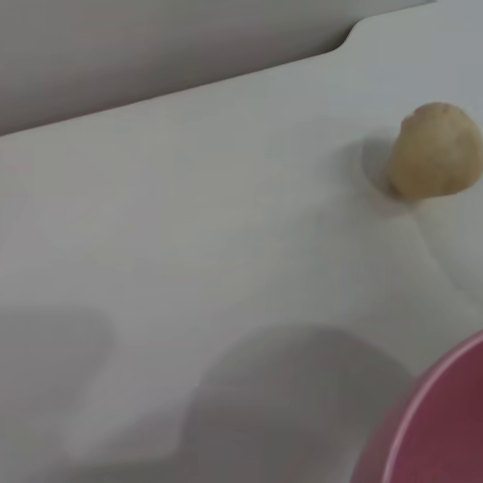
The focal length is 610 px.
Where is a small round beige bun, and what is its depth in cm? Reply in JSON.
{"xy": [437, 160], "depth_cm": 37.3}
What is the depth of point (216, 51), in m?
0.441
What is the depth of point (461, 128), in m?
0.379
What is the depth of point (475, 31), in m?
0.531
